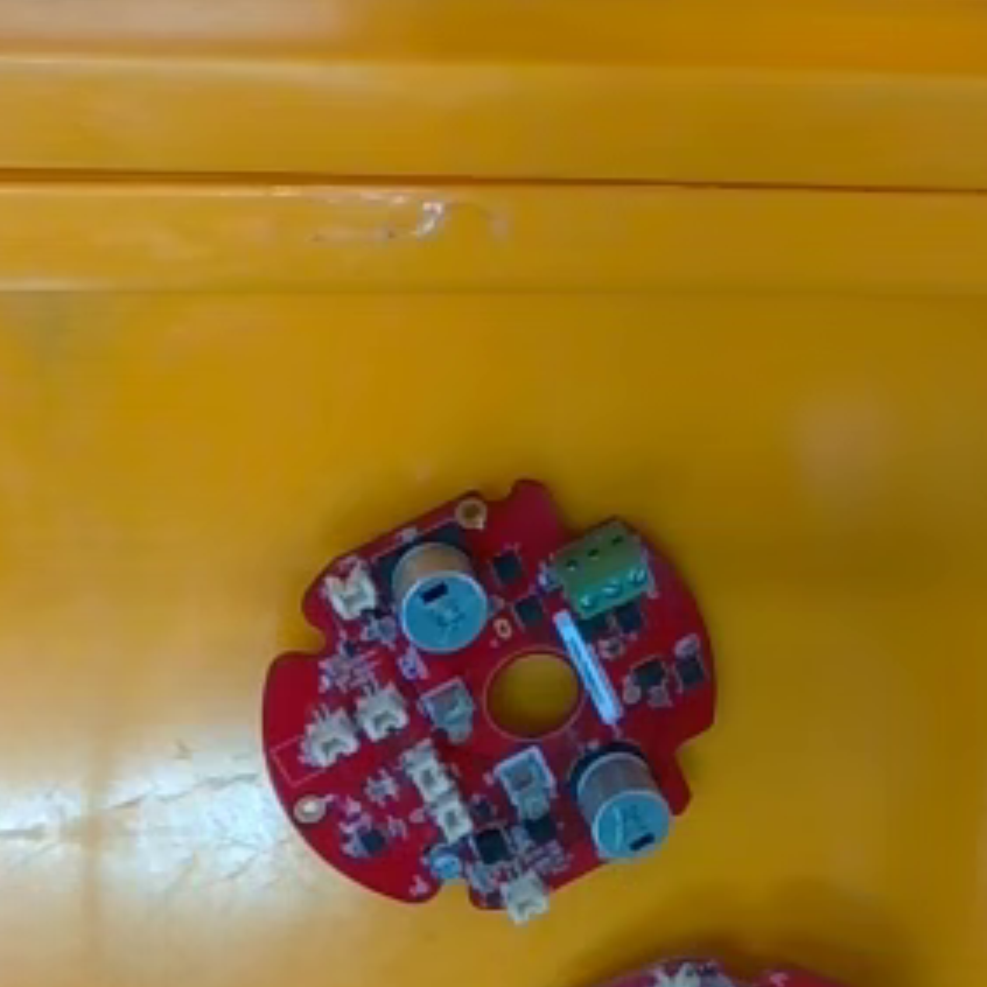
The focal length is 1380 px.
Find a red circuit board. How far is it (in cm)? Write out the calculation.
Pixel: (348, 743)
Endpoints: (298, 832), (674, 569)
Apparent size = √((674 − 298)² + (832 − 569)²) = 459 px
Actual size ≈ 9.2 cm
Depth = focal length × actual size ÷ apparent size = 1380 × 9.2 ÷ 459 = 27.7 cm
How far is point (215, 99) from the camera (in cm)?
17.5
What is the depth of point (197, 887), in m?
0.298
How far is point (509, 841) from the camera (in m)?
0.285
